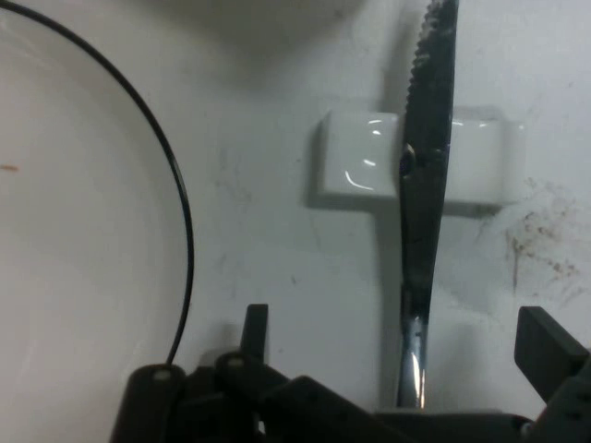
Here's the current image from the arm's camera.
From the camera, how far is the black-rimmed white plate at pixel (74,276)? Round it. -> 21 centimeters
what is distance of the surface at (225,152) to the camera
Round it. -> 21 centimeters
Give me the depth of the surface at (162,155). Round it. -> 21 centimeters
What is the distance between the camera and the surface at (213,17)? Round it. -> 21 centimeters
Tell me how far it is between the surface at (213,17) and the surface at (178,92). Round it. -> 3 centimeters
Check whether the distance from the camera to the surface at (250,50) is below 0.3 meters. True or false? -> true
